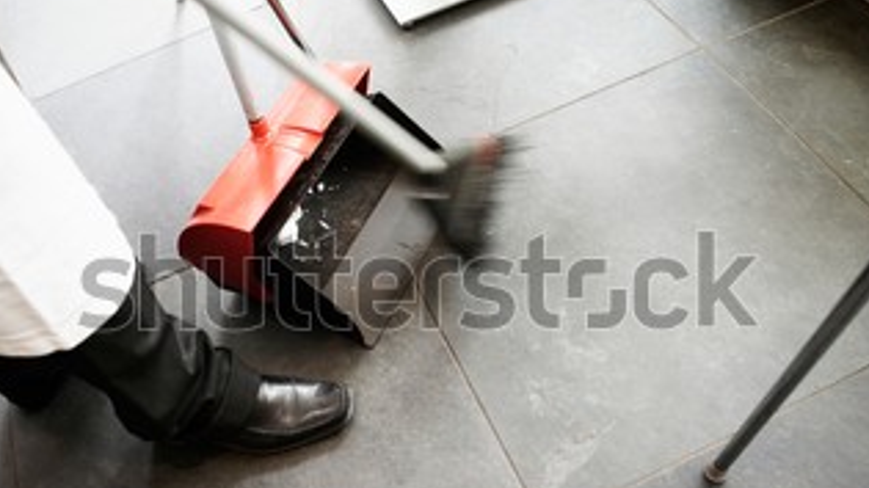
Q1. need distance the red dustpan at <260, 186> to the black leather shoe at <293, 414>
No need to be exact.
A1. 296 millimetres

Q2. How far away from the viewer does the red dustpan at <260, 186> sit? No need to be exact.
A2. 1162 millimetres

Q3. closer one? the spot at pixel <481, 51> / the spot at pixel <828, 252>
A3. the spot at pixel <828, 252>

